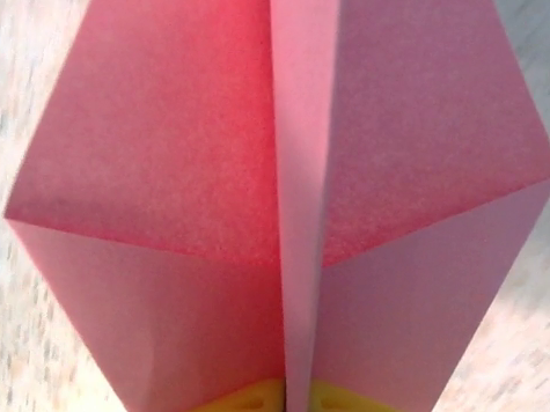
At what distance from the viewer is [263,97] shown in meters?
0.07

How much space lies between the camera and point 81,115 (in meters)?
0.07

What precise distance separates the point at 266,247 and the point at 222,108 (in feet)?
0.08

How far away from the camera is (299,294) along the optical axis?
6.3 centimetres

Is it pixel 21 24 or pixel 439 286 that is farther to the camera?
pixel 21 24

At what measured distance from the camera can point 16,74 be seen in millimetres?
148

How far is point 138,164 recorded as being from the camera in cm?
7.2

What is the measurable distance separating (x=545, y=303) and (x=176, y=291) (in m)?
0.10

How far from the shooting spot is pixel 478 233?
0.253ft

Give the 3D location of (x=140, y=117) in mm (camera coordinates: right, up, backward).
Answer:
(-21, 14, -73)

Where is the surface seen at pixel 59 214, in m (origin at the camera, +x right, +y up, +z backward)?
(-0.033, -0.001, -0.071)

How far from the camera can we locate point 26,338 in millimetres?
160

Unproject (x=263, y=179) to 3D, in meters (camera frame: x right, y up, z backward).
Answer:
(-0.002, 0.004, -0.072)

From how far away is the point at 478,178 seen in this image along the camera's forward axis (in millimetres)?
75

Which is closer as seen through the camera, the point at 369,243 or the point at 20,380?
the point at 369,243

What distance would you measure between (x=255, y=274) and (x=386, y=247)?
21 mm

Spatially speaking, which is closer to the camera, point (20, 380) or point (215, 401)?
point (215, 401)

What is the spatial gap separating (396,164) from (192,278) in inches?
1.48

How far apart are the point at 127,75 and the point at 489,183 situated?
0.06 metres

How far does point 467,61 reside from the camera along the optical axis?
0.263 feet

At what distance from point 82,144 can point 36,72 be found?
0.303 feet
